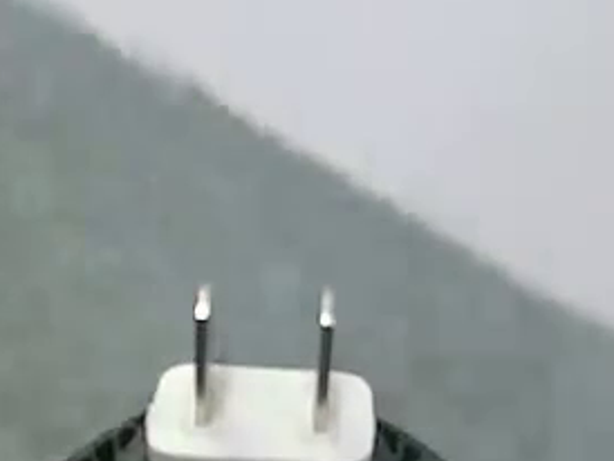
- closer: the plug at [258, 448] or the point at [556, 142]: the plug at [258, 448]
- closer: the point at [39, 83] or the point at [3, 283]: the point at [3, 283]
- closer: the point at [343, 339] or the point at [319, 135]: the point at [343, 339]
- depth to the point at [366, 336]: 0.376 meters
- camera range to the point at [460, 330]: 0.412 meters
